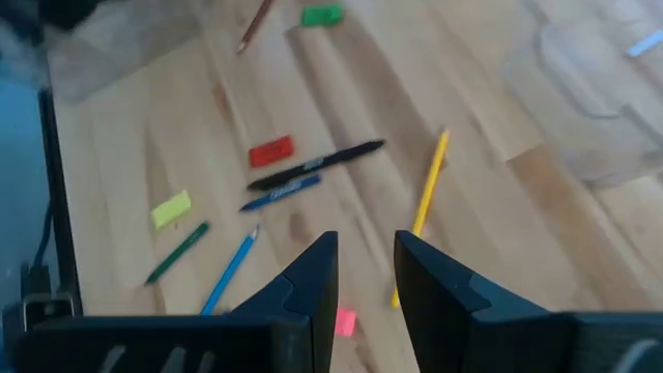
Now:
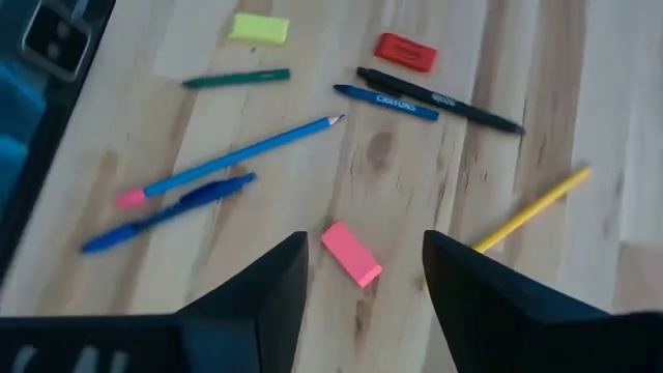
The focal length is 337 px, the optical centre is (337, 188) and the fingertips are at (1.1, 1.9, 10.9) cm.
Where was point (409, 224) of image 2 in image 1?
[351, 263]
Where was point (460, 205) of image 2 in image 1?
[377, 222]
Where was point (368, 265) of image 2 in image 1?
[344, 317]
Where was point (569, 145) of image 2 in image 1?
[422, 123]
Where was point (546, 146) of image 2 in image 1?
[406, 138]
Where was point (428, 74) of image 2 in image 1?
[293, 154]
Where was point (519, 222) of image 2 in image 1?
[426, 202]
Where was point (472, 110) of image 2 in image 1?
[338, 155]
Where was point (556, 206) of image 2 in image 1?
[444, 171]
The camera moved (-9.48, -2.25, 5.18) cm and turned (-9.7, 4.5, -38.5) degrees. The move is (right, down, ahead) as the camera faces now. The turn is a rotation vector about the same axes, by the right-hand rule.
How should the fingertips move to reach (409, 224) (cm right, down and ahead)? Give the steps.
Match in image 1: (351, 263)
Lens distortion: small
Without the rotation = (351, 263) rotated by (9.7, -4.5, 38.5) degrees = (296, 193)
Disparity in x = 296 - 409 = -113 px
Pixels from centre = 296 - 337 = -41 px
Depth = (focal length * move right - pixels from centre * move ahead) / disparity = (337 * (-9.48) - (-41) * 5.18) / (-113) = (-3194.76 - (-212.38)) / (-113) = -2982.38 / (-113) = 26.4 cm
Right of the camera = (x - centre x) * depth / focal length = (409 - 337) * 26.4 / 337 = 5.6 cm
Down from the camera = (y - centre y) * depth / focal length = (224 - 188) * 26.4 / 337 = 2.8 cm
Offset = (right, down, depth) - fingertips = (5.6, 2.8, 26.4) - (1.1, 1.9, 10.9) = (4.5, 0.9, 15.5) cm
Between the fingers? no
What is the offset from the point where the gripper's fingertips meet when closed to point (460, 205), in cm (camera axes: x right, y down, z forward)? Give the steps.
Match in image 1: (377, 222)
Lens distortion: small
Without the rotation = (377, 222) rotated by (9.7, -4.5, 38.5) degrees = (341, 178)
Disparity in x = 341 - 460 = -119 px
Pixels from centre = 341 - 337 = 4 px
Depth = (focal length * move right - pixels from centre * move ahead) / disparity = (337 * (-9.48) - 4 * 5.18) / (-119) = (-3194.76 - 20.72) / (-119) = -3215.48 / (-119) = 27.0 cm
Right of the camera = (x - centre x) * depth / focal length = (460 - 337) * 27.0 / 337 = 9.9 cm
Down from the camera = (y - centre y) * depth / focal length = (205 - 188) * 27.0 / 337 = 1.4 cm
Offset = (right, down, depth) - fingertips = (9.9, 1.4, 27.0) - (1.1, 1.9, 10.9) = (8.8, -0.5, 16.1) cm
Between the fingers? no
